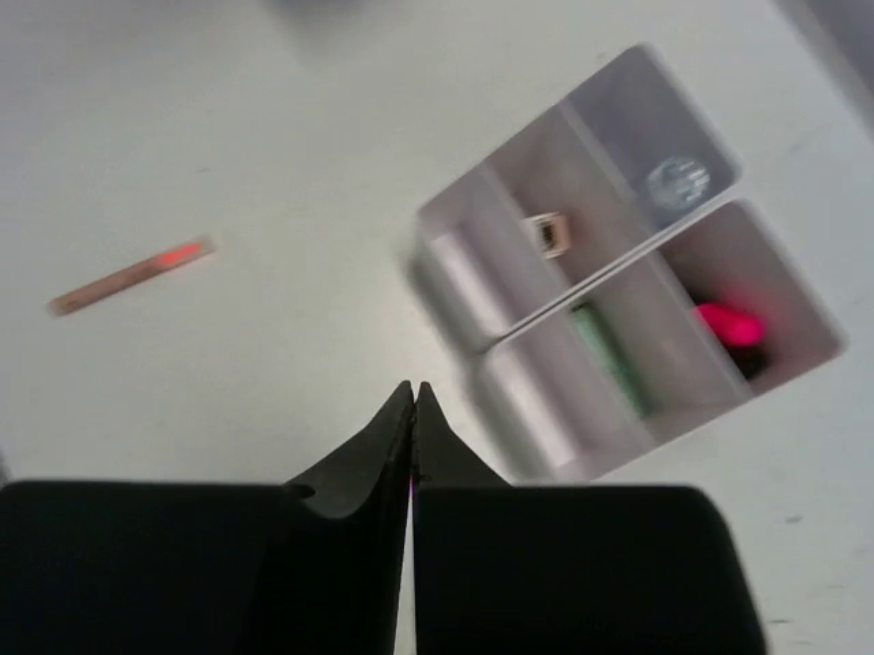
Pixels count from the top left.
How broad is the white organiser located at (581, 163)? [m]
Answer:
0.189 metres.
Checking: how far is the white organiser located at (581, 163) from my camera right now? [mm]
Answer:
310 millimetres.
